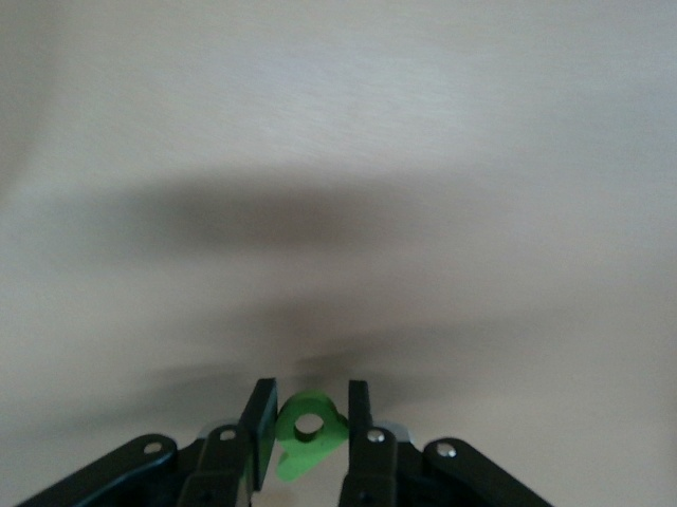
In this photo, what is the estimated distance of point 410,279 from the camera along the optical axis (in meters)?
0.167

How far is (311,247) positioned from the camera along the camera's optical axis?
16.2cm

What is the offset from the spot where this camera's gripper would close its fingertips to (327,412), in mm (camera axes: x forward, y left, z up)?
(-16, -6, 3)

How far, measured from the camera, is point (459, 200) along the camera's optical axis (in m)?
0.161

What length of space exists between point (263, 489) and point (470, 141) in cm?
17.4

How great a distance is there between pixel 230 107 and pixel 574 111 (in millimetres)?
131

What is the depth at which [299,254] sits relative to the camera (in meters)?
0.163

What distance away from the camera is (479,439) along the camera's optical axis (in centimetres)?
18.3

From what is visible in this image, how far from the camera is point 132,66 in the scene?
14.7 centimetres

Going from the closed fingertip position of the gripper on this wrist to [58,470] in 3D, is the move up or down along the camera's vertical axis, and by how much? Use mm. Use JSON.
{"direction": "down", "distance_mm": 34}

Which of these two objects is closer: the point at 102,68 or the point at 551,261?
the point at 102,68

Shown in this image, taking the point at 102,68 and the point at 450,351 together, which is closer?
the point at 102,68

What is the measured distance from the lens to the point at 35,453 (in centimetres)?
17.5

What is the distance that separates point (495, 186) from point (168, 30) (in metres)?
0.134

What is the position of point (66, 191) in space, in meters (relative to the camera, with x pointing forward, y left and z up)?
(0.154, 0.104, 0.024)

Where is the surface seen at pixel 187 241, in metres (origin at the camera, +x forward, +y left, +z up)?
(0.160, 0.060, 0.005)

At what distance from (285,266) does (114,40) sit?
102mm

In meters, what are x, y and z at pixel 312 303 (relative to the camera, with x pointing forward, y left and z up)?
(0.167, 0.012, -0.020)

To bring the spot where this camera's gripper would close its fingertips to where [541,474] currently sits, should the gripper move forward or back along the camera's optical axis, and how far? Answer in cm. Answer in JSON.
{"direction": "forward", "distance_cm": 2.5}

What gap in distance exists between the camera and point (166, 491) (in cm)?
10.4

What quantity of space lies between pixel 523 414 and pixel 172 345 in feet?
0.508

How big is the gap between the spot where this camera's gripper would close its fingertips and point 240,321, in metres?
0.045

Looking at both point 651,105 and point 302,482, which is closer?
point 651,105

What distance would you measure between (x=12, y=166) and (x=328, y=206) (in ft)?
0.390

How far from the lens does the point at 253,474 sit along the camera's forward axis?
0.123 metres
